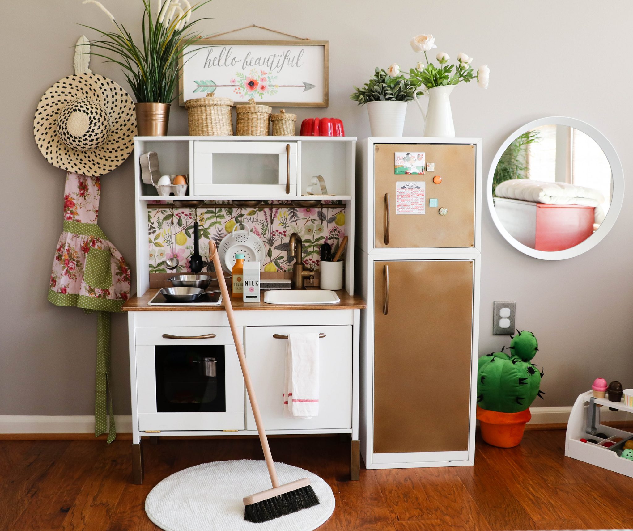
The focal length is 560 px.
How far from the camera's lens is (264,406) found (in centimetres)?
241

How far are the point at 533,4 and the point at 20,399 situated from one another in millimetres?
3295

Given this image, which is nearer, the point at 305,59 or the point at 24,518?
the point at 24,518

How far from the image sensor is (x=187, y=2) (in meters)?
2.52

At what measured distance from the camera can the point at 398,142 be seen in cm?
242

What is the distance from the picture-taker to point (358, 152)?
269 centimetres

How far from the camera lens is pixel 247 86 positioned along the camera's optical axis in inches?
108

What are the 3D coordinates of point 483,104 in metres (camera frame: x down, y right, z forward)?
(-0.82, 0.85, 2.83)

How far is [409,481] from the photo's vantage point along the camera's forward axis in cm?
245

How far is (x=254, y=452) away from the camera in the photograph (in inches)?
108

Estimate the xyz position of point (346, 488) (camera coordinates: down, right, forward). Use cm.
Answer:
(96, 13, 239)

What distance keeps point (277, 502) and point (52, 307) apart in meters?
1.54

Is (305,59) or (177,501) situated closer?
(177,501)

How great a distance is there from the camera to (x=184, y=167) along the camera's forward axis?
2625mm

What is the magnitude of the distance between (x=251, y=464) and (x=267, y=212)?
3.99ft

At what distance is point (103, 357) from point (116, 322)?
190 mm

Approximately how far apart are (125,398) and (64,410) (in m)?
0.32

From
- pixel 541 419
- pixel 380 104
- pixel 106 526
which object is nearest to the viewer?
pixel 106 526

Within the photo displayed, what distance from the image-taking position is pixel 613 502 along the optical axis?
229 centimetres

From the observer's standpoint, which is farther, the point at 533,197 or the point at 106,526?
the point at 533,197

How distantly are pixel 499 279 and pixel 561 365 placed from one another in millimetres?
606

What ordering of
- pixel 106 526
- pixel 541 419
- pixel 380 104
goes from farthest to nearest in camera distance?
1. pixel 541 419
2. pixel 380 104
3. pixel 106 526

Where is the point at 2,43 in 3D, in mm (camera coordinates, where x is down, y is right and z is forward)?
(-1059, -1493, 2652)
